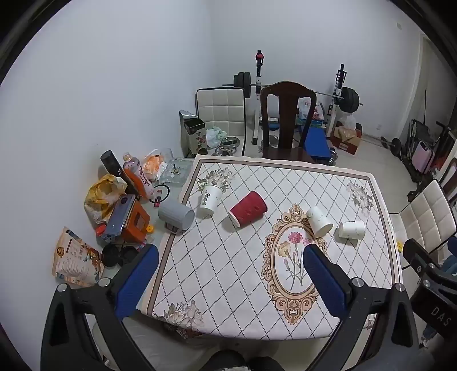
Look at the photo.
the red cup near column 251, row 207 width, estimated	77 mm
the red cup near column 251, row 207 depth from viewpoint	542 mm
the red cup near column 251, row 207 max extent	117 mm
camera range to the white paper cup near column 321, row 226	480 mm
